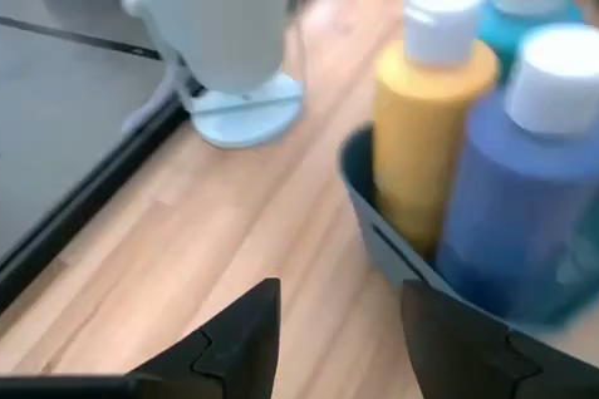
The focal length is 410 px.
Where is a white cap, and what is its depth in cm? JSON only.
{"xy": [569, 67], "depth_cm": 11.6}
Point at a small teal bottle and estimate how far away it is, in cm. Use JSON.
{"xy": [512, 18], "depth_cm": 16.5}
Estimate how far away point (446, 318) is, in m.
0.080
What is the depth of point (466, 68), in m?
0.159
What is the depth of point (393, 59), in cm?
16.8
